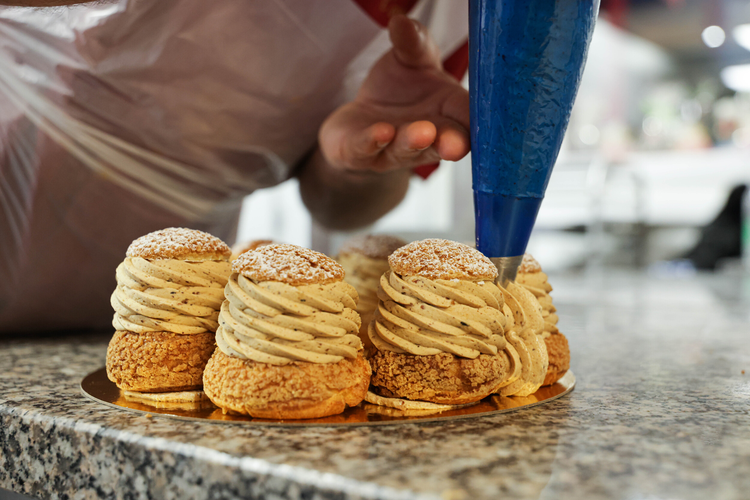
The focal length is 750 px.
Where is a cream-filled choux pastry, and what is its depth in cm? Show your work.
Location: (287, 337)
Endpoints: (284, 418), (290, 244)
Span in pixels = √((290 - 284)² + (418 - 244)²) = 174 px
True span ≈ 7.5 cm
Depth = focal length × true span / span in pixels = 750 × 7.5 / 174 = 32.3 cm
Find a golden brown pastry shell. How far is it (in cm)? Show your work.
Location: (286, 386)
Endpoints: (203, 386), (367, 387)
Span in pixels = √((367 - 203)² + (387 - 386)²) = 164 px
True span ≈ 6.9 cm
Depth = focal length × true span / span in pixels = 750 × 6.9 / 164 = 31.6 cm
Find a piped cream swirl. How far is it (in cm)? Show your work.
Location: (288, 321)
Endpoints: (219, 318), (358, 325)
Span in pixels = √((358 - 219)² + (325 - 318)²) = 139 px
True span ≈ 6.0 cm
Depth = focal length × true span / span in pixels = 750 × 6.0 / 139 = 32.4 cm
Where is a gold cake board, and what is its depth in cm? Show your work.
Location: (351, 417)
Endpoints: (81, 390), (565, 394)
Span in pixels = √((565 - 81)² + (394 - 390)²) = 484 px
True span ≈ 21.8 cm
Depth = focal length × true span / span in pixels = 750 × 21.8 / 484 = 33.8 cm
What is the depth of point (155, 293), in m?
0.349
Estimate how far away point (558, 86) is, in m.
0.336
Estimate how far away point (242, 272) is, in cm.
32.8
